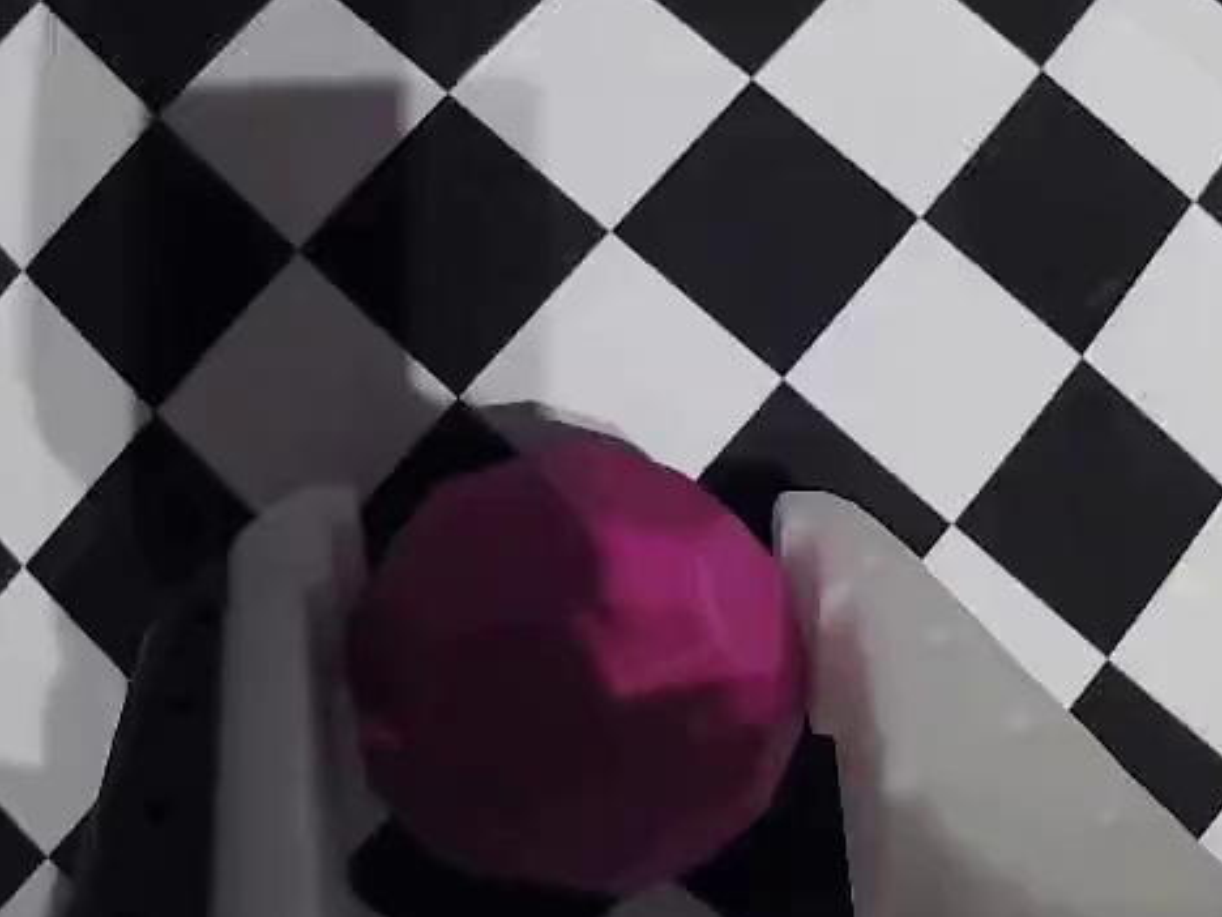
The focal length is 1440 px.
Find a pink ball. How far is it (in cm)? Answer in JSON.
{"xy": [578, 664], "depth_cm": 9.4}
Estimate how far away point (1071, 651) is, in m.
0.122
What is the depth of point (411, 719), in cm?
9.8
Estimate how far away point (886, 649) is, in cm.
9.1
